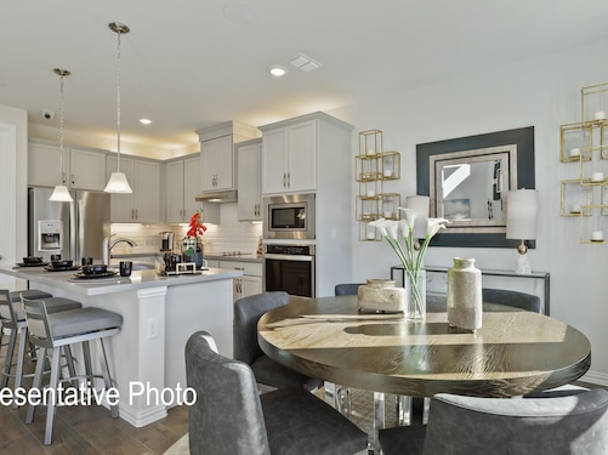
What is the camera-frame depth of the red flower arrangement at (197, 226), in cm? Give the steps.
Opposite edges: (196, 211), (196, 237)
Physical size across the view ≈ 19.4 cm
Size in pixels = 237 - 211 = 26 px
Focal length ≈ 380 px
Depth = focal length × physical size / size in pixels = 380 × 19.4 / 26 = 283.5 cm
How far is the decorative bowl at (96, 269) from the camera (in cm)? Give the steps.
Opposite edges: (81, 269), (108, 269)
Physical size across the view ≈ 17.7 cm
Size in pixels = 108 - 81 = 27 px
Depth = focal length × physical size / size in pixels = 380 × 17.7 / 27 = 249.1 cm
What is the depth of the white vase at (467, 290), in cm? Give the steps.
Opposite edges: (464, 257), (464, 330)
Physical size across the view ≈ 28.8 cm
Size in pixels = 330 - 257 = 73 px
Depth = focal length × physical size / size in pixels = 380 × 28.8 / 73 = 149.9 cm
